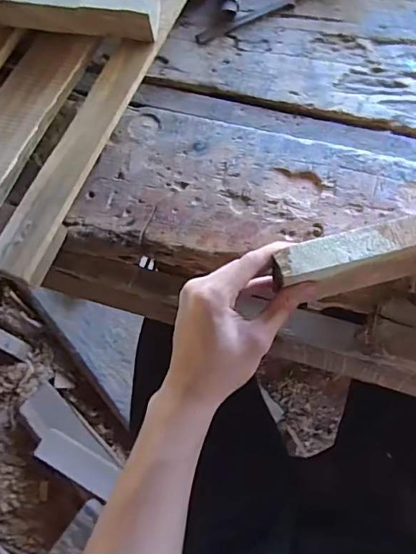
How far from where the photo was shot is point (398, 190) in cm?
44.5

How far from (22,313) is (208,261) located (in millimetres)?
888

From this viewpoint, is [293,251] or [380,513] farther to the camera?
[380,513]

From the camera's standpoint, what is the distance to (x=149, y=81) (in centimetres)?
53.0

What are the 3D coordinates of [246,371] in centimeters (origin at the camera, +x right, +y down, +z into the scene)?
(3.1, 7.1, 36.8)

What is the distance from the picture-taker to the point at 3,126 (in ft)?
1.560

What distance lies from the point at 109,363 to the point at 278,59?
2.667 feet

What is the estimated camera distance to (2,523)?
42.86 inches

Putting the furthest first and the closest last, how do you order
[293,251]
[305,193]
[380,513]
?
1. [380,513]
2. [305,193]
3. [293,251]

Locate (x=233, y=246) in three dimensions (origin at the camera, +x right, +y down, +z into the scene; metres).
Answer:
(0.026, -0.031, 0.447)

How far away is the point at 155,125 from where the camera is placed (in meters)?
0.511

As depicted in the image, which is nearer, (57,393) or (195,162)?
(195,162)

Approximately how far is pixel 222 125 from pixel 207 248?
149mm

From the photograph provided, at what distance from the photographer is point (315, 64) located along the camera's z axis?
506mm

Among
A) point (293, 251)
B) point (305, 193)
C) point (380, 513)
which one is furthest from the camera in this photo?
point (380, 513)

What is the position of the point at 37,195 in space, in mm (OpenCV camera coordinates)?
(-156, -78, 445)

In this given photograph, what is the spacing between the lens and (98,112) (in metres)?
0.468

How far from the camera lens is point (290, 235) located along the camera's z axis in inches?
17.50

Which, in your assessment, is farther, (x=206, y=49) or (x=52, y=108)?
(x=206, y=49)

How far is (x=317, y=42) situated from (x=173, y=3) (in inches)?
6.69

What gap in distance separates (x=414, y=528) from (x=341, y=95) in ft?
1.508

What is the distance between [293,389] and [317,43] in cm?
76.0

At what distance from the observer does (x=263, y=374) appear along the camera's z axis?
1.097 metres
